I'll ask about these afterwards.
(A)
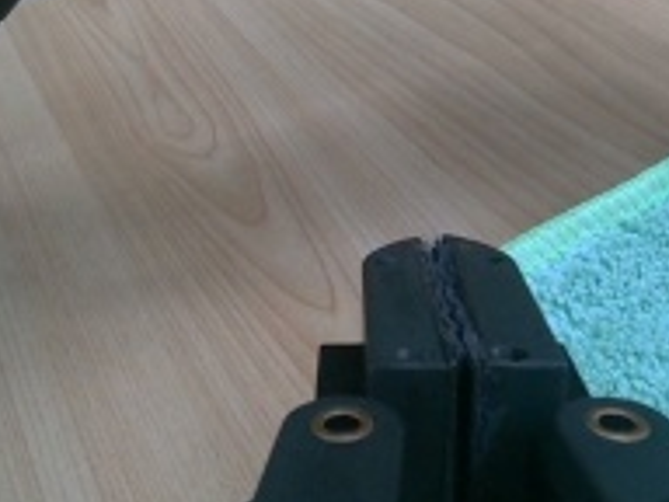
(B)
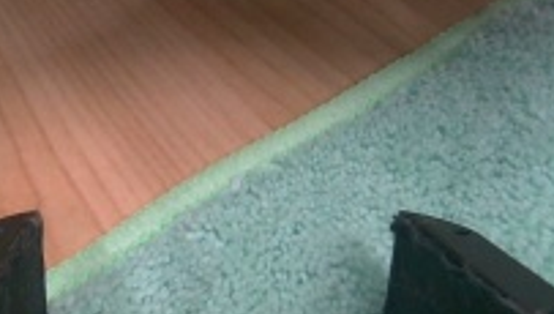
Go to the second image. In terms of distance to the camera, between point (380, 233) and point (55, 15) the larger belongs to point (55, 15).
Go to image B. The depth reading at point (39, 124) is 12.6 cm.
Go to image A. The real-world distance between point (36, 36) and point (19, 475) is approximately 20.0 cm.
